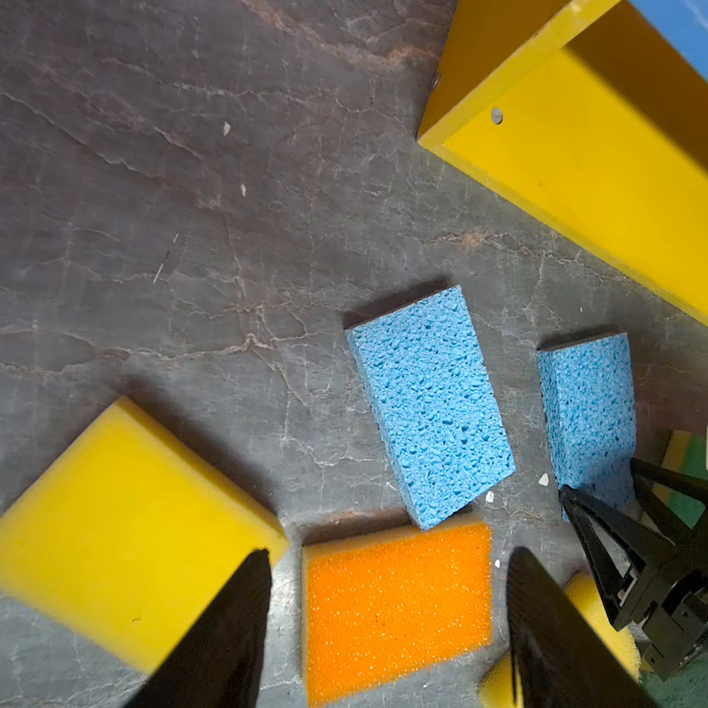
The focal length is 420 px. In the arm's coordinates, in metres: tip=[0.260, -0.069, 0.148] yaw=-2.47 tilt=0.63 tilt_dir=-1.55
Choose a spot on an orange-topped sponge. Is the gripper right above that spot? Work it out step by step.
Orange-topped sponge: at (394, 588)
Spot straight below the gripper: (275, 443)
Error right in the picture ≈ 0.061 m
Error up in the picture ≈ -0.077 m
Picture right, in the arm's axes = (cos(yaw), sin(yaw)) = (cos(-2.47), sin(-2.47)) = (-0.783, -0.622)
Picture up, in the arm's axes = (-sin(yaw), cos(yaw)) = (0.622, -0.783)
Move = error right * picture right + error up * picture up = 0.061 * (-0.783, -0.622) + (-0.077) * (0.622, -0.783) = (-0.096, 0.022) m
Goal = tip + move = (0.260, -0.069) + (-0.096, 0.022) = (0.164, -0.047) m
Length of the move = sqrt((-0.096)^2 + 0.022^2) = 0.098 m
Lined up (within 0.02 m)? 0.098 >= 0.02, so no
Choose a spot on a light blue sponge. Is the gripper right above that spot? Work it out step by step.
Light blue sponge: at (419, 358)
Spot straight below the gripper: (275, 443)
Error right in the picture ≈ 0.079 m
Error up in the picture ≈ 0.042 m
Picture right, in the arm's axes = (cos(yaw), sin(yaw)) = (cos(-2.47), sin(-2.47)) = (-0.783, -0.622)
Picture up, in the arm's axes = (-sin(yaw), cos(yaw)) = (0.622, -0.783)
Move = error right * picture right + error up * picture up = 0.079 * (-0.783, -0.622) + 0.042 * (0.622, -0.783) = (-0.036, -0.082) m
Goal = tip + move = (0.260, -0.069) + (-0.036, -0.082) = (0.224, -0.151) m
Length of the move = sqrt((-0.036)^2 + (-0.082)^2) = 0.090 m
Lined up (within 0.02 m)? 0.090 >= 0.02, so no
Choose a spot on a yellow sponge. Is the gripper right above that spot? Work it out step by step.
Yellow sponge: at (119, 545)
Spot straight below the gripper: (275, 443)
Error right in the picture ≈ -0.067 m
Error up in the picture ≈ -0.027 m
Picture right, in the arm's axes = (cos(yaw), sin(yaw)) = (cos(-2.47), sin(-2.47)) = (-0.783, -0.622)
Picture up, in the arm's axes = (-sin(yaw), cos(yaw)) = (0.622, -0.783)
Move = error right * picture right + error up * picture up = -0.067 * (-0.783, -0.622) + (-0.027) * (0.622, -0.783) = (0.036, 0.063) m
Goal = tip + move = (0.260, -0.069) + (0.036, 0.063) = (0.296, -0.006) m
Length of the move = sqrt(0.036^2 + 0.063^2) = 0.073 m
Lined up (within 0.02 m)? 0.073 >= 0.02, so no
